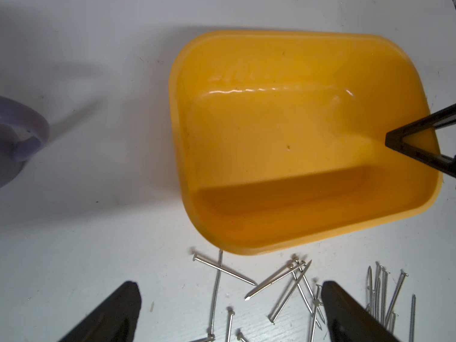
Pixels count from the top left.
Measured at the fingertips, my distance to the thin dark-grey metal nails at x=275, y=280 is 13.8 cm.
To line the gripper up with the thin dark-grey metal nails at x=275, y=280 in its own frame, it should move 4.5 cm to the right and 10.2 cm down.
